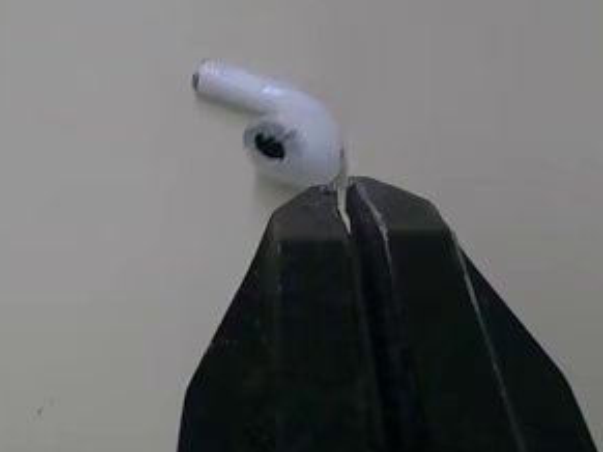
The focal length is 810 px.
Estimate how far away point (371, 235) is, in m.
0.075
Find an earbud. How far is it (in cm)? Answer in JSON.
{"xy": [276, 121], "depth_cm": 13.4}
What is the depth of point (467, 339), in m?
0.065
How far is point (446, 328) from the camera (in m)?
0.065
